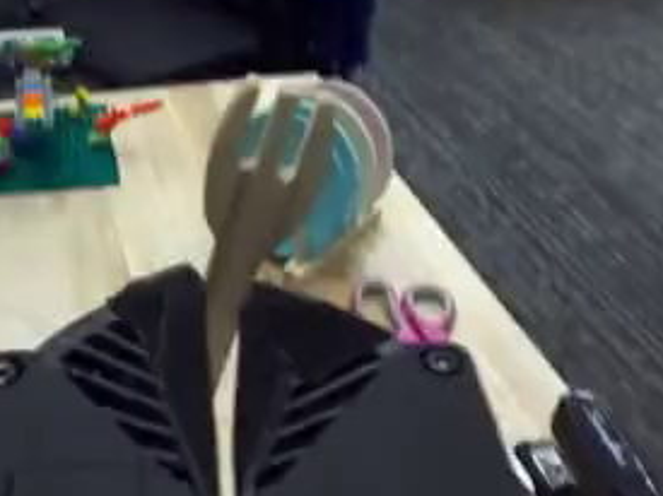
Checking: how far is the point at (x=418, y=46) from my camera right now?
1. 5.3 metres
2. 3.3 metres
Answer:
2
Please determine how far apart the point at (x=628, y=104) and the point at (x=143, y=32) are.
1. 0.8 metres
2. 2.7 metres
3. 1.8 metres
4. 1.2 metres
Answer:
3
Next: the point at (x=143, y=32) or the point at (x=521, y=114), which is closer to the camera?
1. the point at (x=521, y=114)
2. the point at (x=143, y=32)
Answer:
2
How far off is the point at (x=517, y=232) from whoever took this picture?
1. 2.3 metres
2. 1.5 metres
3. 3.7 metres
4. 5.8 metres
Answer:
1
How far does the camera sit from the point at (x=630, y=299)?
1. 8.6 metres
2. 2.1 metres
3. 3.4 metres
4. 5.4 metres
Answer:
2
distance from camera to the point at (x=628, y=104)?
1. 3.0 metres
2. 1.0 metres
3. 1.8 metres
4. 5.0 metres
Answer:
1
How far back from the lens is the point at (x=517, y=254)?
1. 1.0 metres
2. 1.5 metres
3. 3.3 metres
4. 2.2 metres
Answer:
4
